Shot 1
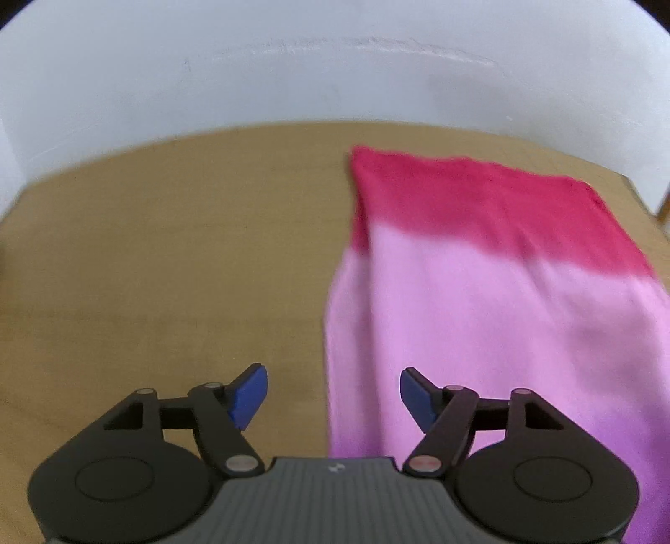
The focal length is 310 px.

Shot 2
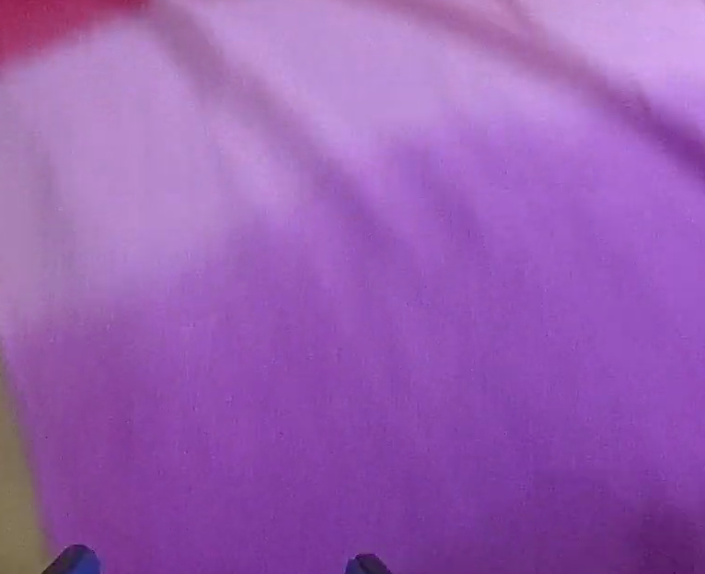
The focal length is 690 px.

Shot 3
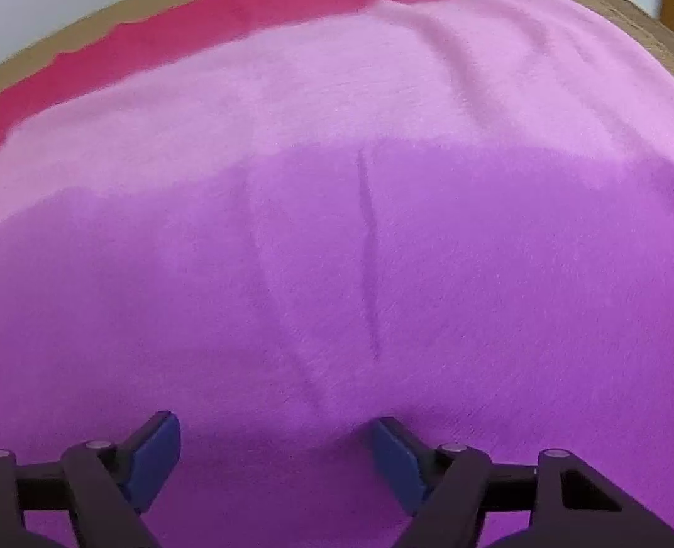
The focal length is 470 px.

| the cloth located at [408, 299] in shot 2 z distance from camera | 258mm |
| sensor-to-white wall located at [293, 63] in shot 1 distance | 461mm |
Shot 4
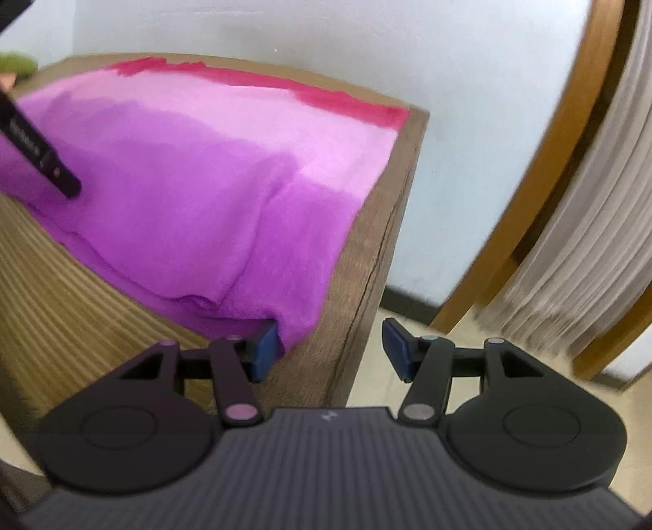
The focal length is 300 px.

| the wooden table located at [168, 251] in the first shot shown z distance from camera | 334mm |
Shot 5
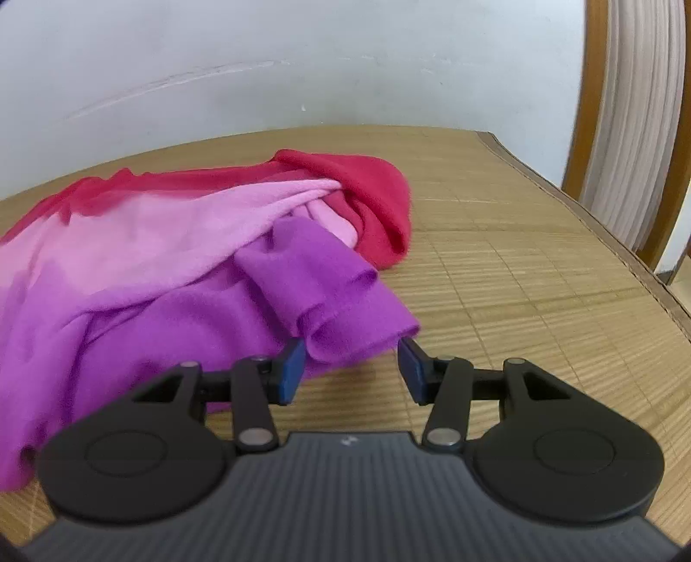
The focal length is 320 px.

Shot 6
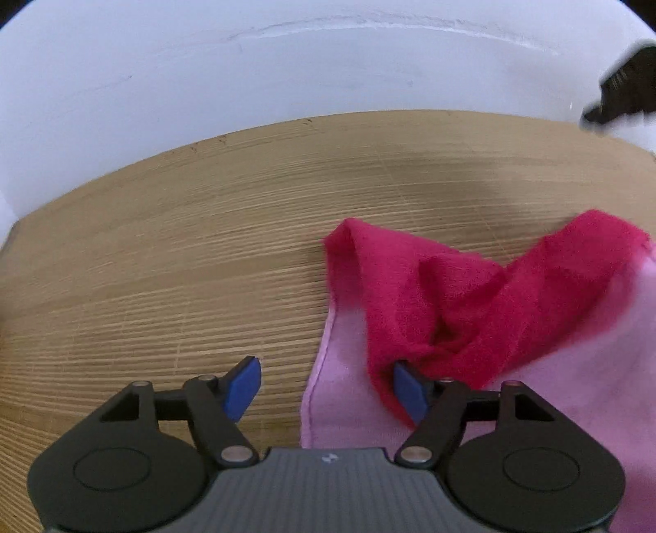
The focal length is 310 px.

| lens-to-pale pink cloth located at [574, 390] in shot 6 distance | 146mm |
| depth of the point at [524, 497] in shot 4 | 33mm |
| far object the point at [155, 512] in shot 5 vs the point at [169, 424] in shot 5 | the point at [169, 424] in shot 5 |
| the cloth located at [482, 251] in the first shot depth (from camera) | 309mm |
